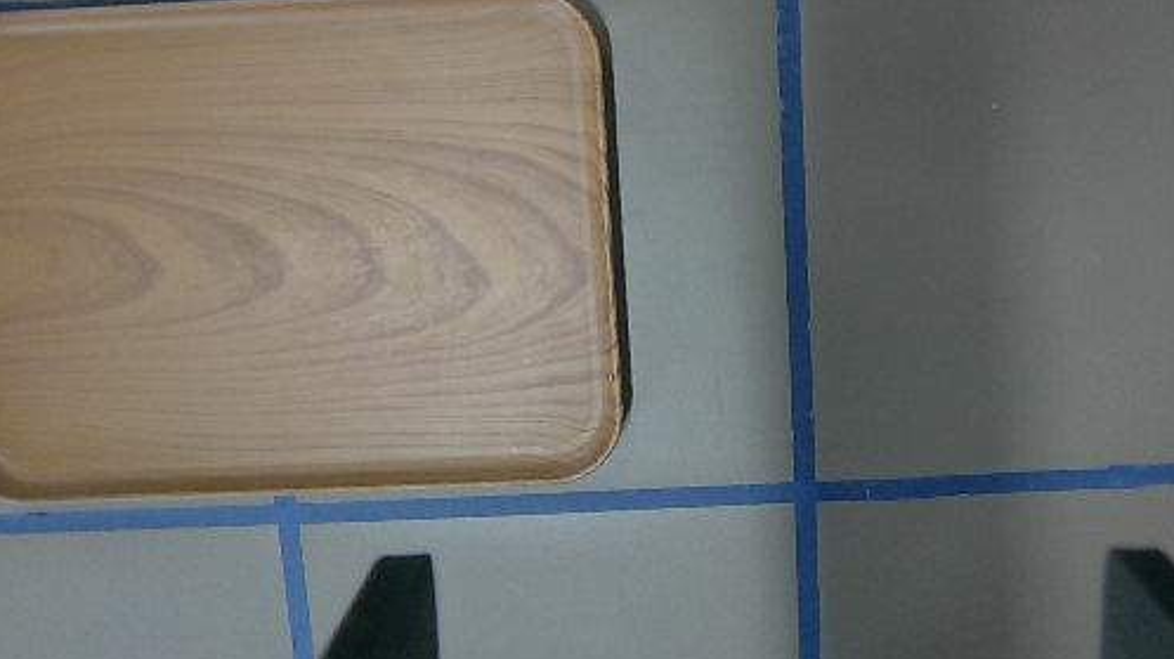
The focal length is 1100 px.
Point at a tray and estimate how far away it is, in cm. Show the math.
Position in the image: (284, 242)
Endpoints: (254, 1), (278, 487)
Apparent size = sqrt((278 - 254)**2 + (487 - 1)**2) = 487 px
Real size ~ 22.4 cm
Depth = focal length * real size / apparent size = 1100 * 22.4 / 487 = 50.6 cm
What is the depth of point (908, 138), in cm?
48.1
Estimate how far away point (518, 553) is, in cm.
51.6
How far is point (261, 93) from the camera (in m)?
0.482
